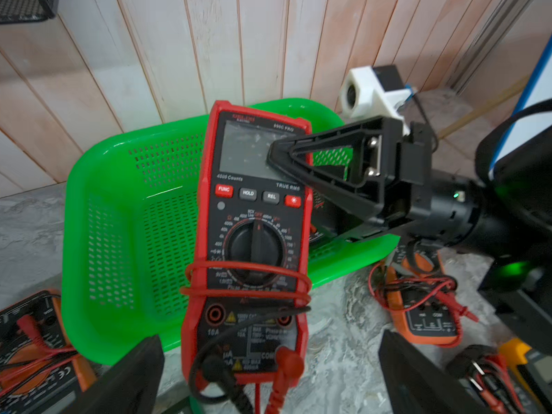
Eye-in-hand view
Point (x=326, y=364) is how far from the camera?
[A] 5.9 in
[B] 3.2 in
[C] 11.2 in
[C] 11.2 in
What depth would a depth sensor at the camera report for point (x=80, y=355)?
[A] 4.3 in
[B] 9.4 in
[B] 9.4 in
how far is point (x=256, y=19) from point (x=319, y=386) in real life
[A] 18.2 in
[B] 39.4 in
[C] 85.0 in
[A] 18.2 in
